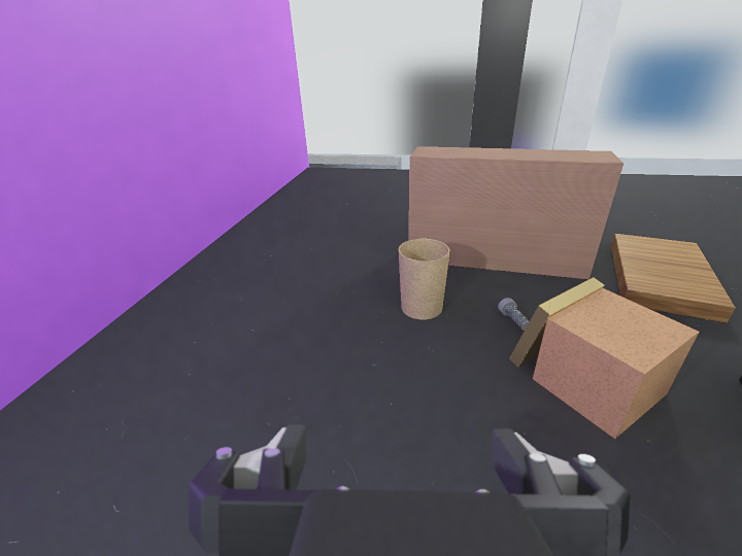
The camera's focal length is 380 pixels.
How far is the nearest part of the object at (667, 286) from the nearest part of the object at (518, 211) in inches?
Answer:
1.3 in.
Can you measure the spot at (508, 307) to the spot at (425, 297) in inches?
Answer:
3.7 in.
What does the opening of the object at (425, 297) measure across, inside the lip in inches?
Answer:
2.0 in.
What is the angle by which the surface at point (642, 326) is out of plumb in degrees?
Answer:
90 degrees.
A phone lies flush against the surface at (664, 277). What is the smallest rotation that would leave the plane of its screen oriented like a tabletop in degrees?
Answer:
0 degrees.
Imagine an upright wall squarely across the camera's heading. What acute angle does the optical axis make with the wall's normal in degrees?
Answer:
31 degrees.
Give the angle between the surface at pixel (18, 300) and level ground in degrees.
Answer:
90 degrees.
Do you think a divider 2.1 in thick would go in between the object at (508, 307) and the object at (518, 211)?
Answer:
Yes.
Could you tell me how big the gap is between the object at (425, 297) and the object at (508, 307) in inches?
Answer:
2.4 in.
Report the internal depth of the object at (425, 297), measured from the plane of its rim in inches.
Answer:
2.9 in.
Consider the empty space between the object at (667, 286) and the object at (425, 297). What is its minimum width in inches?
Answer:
8.0 in.
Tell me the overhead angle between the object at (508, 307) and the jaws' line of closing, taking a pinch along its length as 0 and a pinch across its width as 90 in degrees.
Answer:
75 degrees.
